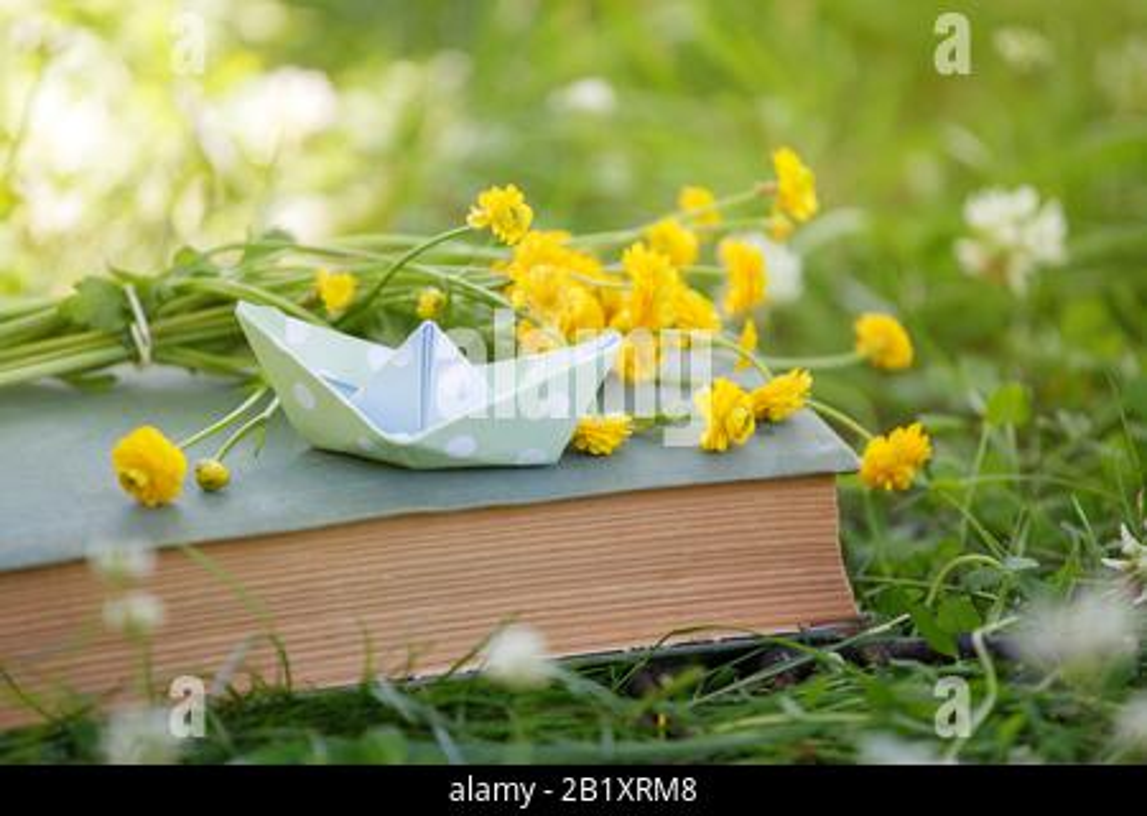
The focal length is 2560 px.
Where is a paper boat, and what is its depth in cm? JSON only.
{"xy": [424, 391], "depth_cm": 63.8}
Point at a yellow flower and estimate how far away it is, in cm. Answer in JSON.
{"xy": [648, 289], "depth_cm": 66.2}
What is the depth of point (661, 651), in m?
0.64
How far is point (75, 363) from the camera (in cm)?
69.2
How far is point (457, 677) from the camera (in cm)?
62.0
